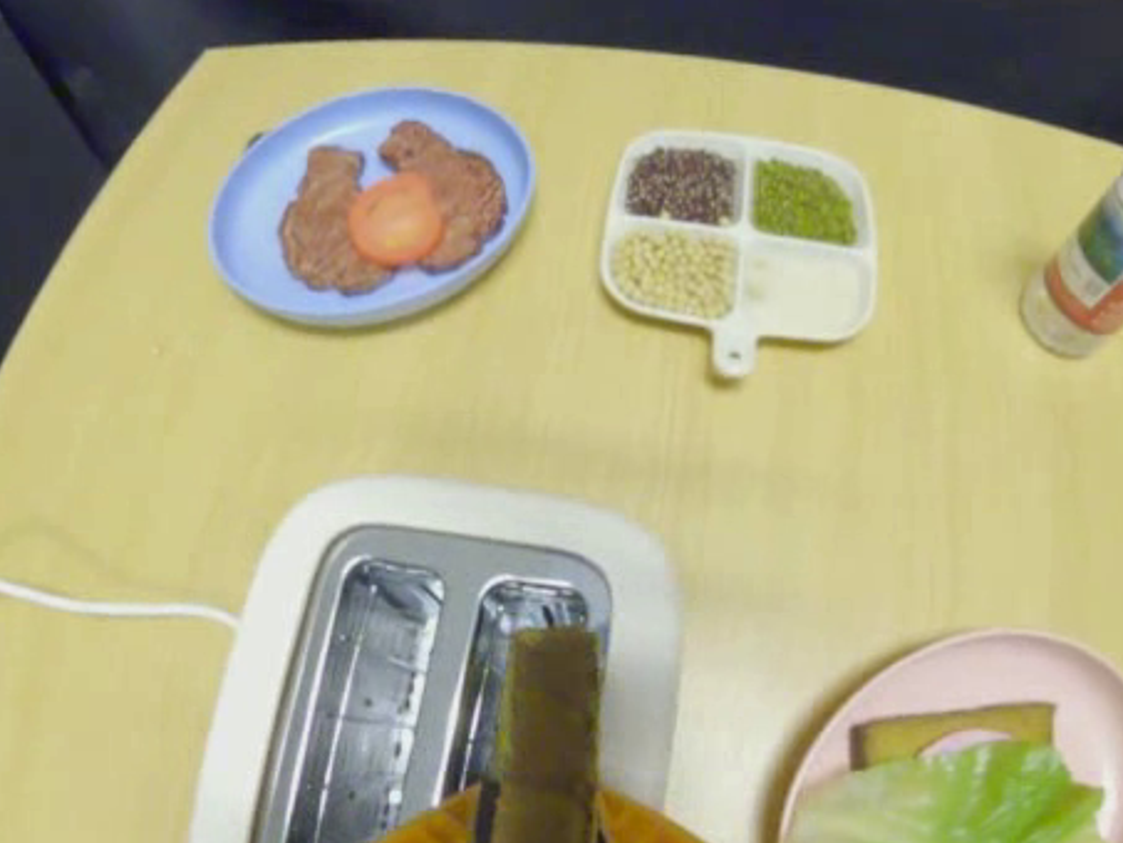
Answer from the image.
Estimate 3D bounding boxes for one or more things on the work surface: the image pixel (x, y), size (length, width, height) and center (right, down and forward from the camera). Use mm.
white divided tray: [784, 291], [170, 158, 22], [103, -104, 444] mm
blue plate: [249, 204], [209, 195, 32], [-118, -160, 470] mm

